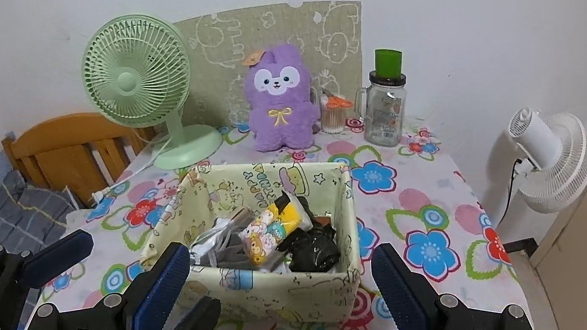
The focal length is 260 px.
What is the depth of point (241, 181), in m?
0.324
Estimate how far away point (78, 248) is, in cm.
12.2
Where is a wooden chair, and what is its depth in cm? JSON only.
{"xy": [65, 148], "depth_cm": 70.4}
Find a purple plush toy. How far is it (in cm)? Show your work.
Location: (280, 101)
Opposite edges: (248, 102), (309, 94)
Span in pixels = √((309 − 248)² + (102 − 94)²) = 62 px
Actual span ≈ 12.4 cm
Distance = focal length × actual span ÷ span in pixels = 260 × 12.4 ÷ 62 = 52.0 cm
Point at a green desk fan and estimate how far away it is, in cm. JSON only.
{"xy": [137, 89], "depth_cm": 37.6}
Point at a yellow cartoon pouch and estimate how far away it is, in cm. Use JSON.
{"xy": [271, 231], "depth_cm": 25.7}
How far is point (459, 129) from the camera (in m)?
0.594
